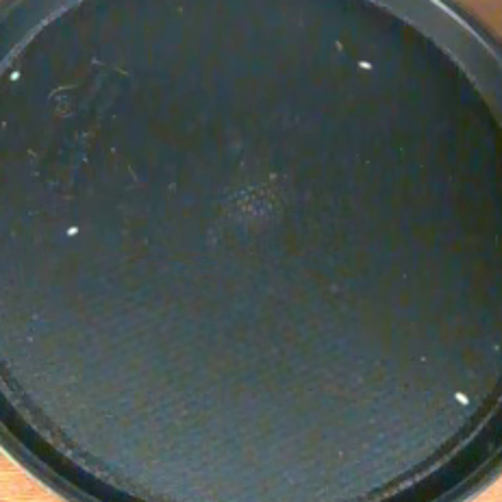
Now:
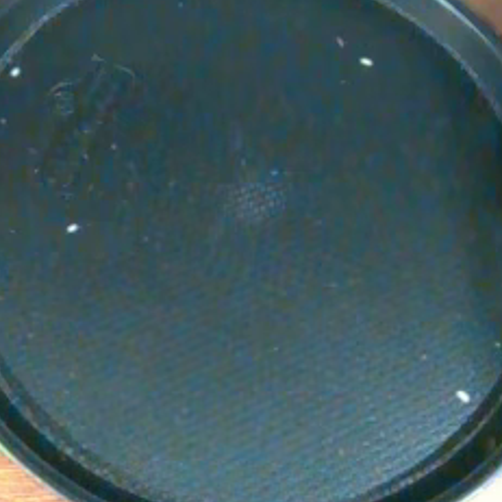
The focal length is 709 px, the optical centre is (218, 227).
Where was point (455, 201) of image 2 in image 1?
[453, 203]
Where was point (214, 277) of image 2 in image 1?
[213, 279]
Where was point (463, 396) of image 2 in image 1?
[462, 398]
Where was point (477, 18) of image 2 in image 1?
[475, 21]
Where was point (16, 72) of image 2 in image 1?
[16, 76]
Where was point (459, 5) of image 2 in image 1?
[457, 8]
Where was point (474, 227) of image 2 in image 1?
[473, 229]
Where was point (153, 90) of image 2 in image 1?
[152, 93]
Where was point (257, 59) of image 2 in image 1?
[256, 63]
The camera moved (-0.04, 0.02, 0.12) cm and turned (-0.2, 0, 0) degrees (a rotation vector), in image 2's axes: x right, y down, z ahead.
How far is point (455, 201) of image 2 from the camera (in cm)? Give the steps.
Same point in image 1: (453, 203)
Lens distortion: small
With the camera's turn undone = (453, 203) rotated by (0.2, 0, 0) degrees = (453, 201)
Parallax in x = 453 - 455 = -2 px, too small to triangulate
Depth by eye ≈ 40.2 cm
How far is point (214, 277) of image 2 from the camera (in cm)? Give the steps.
Same point in image 1: (213, 279)
Lens distortion: small
With the camera's turn undone = (213, 279) rotated by (0.2, 0, 0) degrees = (213, 277)
Parallax in x = 213 - 214 = -1 px, too small to triangulate
Depth by eye ≈ 36.9 cm
